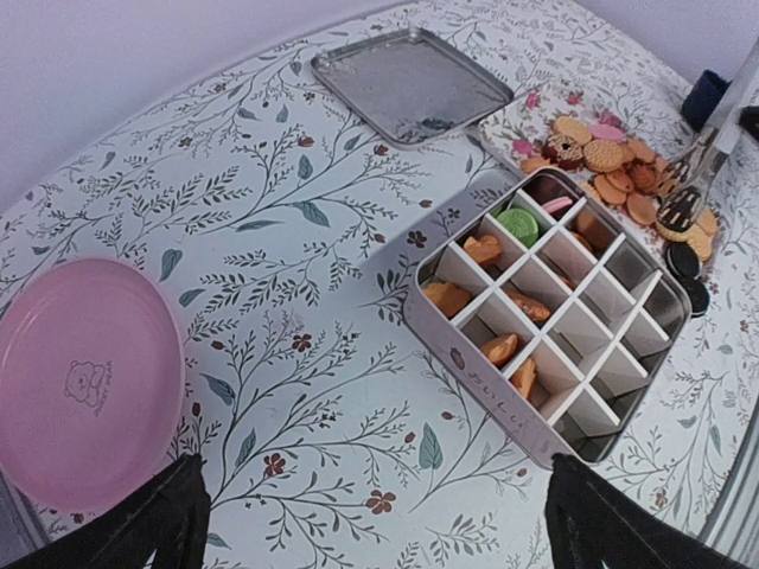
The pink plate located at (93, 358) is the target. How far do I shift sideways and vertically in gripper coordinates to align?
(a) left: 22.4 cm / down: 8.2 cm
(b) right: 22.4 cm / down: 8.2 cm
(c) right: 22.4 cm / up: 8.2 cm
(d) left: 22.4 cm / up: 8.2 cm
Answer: (a)
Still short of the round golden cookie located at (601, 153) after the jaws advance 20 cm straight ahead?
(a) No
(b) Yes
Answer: (b)
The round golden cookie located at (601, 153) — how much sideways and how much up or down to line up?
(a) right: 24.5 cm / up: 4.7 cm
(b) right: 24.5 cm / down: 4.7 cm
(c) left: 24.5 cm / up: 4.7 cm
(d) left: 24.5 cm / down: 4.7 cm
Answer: (a)
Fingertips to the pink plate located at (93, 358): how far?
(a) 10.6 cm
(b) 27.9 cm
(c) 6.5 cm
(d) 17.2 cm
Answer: (b)
